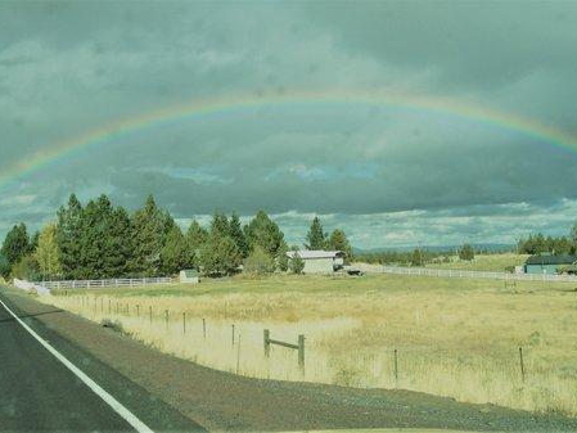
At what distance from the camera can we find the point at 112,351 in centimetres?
1783

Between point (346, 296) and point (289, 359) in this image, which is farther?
point (346, 296)

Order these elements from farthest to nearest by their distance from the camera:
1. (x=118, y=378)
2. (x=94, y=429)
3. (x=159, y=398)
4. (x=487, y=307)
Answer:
1. (x=487, y=307)
2. (x=118, y=378)
3. (x=159, y=398)
4. (x=94, y=429)

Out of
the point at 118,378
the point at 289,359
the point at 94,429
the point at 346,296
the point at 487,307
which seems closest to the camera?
the point at 94,429

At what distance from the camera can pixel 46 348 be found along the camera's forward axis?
729 inches

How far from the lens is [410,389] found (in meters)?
13.5

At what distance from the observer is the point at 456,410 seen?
34.1 feet

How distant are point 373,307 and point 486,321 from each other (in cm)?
1353

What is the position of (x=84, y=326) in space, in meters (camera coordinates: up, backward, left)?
(-4.32, -26.72, 7.98)

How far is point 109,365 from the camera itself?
14.9 metres

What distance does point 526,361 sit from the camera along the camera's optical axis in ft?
73.5

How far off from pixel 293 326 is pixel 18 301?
87.3ft

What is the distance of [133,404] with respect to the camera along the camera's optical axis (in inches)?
398

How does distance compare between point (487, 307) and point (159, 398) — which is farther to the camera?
point (487, 307)

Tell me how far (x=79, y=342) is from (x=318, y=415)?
12.8 meters

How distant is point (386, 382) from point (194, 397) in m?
5.33

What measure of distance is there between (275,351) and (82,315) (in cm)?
1816

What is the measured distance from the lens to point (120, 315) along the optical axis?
3554cm

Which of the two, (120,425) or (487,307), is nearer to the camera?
(120,425)

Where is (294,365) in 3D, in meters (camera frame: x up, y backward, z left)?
(-3.40, -15.68, -0.15)

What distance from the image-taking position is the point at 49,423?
29.1 feet

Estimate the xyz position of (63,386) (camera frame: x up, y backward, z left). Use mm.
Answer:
(-2963, -11938, 3928)

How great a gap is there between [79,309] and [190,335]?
65.6 feet
